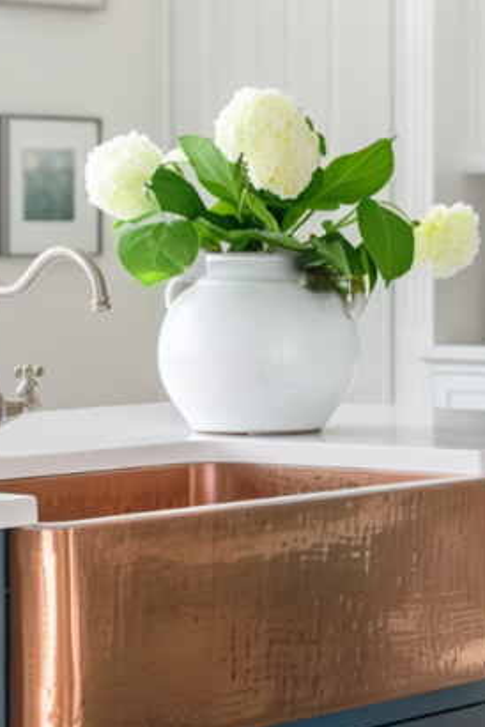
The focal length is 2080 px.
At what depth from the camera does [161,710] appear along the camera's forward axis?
2344mm

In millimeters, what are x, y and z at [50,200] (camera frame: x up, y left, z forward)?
(451, 532, 5769)

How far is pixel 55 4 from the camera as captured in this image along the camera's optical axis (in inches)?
228

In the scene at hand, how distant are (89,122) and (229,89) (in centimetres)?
42

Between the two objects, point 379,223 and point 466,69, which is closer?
point 379,223

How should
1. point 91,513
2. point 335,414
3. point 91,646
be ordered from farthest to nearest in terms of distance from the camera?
point 335,414 → point 91,513 → point 91,646

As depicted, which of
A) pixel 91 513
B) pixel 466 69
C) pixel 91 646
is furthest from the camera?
pixel 466 69

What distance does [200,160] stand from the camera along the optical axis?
3093mm

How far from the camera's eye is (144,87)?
6.13m

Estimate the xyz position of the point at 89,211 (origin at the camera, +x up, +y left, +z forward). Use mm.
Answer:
(433, 435, 5919)

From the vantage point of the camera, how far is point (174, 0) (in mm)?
6091

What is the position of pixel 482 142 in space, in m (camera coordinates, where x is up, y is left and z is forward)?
(0.60, -0.65, 5.71)

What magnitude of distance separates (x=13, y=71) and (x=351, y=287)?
2740mm

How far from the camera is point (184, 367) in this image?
122 inches

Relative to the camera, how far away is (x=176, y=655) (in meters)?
2.35

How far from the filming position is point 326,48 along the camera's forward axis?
5.84 meters

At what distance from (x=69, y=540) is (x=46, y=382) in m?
3.57

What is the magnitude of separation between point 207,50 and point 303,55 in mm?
322

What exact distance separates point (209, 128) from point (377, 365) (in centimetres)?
91

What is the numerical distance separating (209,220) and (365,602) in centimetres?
75

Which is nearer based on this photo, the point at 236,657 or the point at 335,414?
the point at 236,657

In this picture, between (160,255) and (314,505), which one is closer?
(314,505)

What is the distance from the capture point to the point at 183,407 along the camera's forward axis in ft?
10.2
